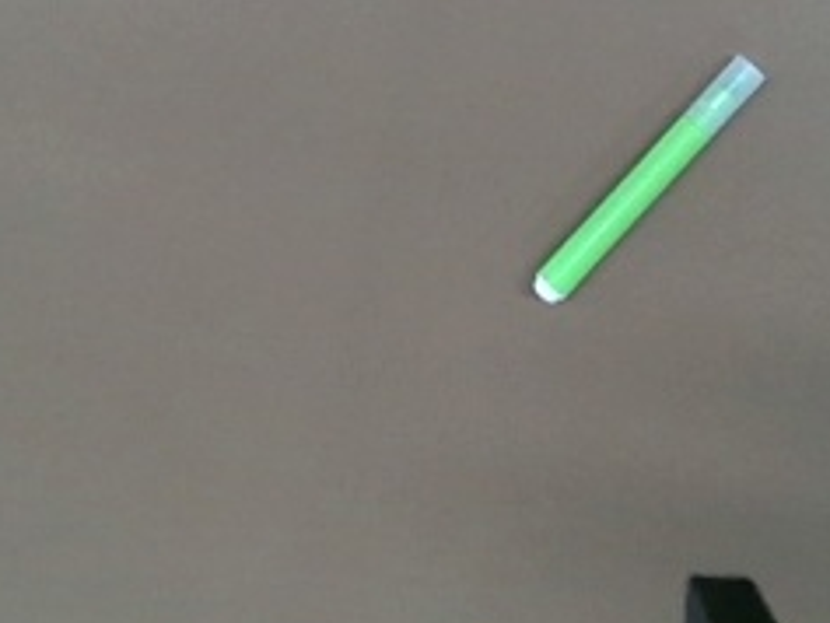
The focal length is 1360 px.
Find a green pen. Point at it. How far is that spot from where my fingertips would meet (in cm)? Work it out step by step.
Where the fingertips would meet: pixel (301, 607), depth ≈ 16.4 cm
Green pen: pixel (726, 92), depth ≈ 56.7 cm
Forward = object depth − fingertip depth = 56.7 − 16.4 = 40.3 cm
Right of the fingertips ≈ 15.1 cm
Down from the fingertips ≈ -6.9 cm
Distance = √(forward² + right² + down²) = √(40.3² + 15.1² + (-6.9)²) = 43.6 cm
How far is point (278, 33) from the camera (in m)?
0.577
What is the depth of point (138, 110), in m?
0.583
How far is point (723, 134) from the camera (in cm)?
57.6
